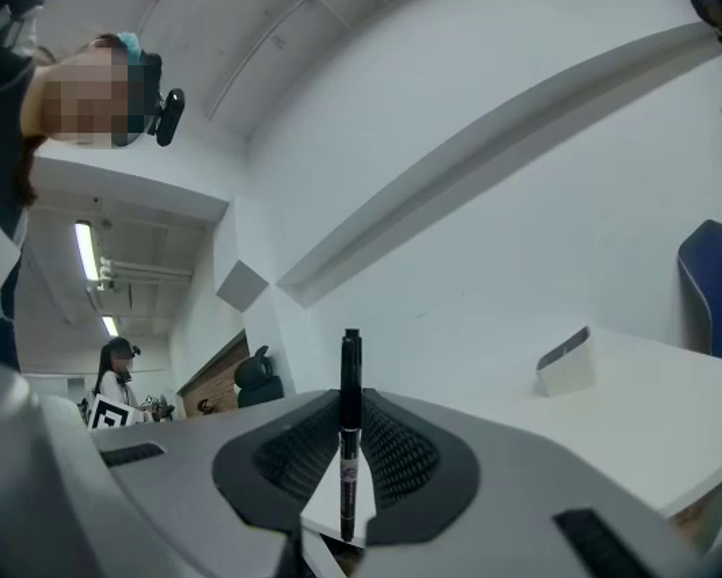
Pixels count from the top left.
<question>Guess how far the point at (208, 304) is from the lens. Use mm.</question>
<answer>Depth: 1969 millimeters.</answer>
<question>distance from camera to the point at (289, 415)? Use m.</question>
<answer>Around 0.075 meters.</answer>
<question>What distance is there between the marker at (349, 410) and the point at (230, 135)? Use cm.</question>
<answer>Close to 241.1 centimeters.</answer>
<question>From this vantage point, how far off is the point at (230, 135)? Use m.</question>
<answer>1.471 meters from the camera.</answer>
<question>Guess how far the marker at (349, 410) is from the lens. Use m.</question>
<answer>0.103 meters, roughly.</answer>
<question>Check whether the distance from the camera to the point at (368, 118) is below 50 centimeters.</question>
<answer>no</answer>
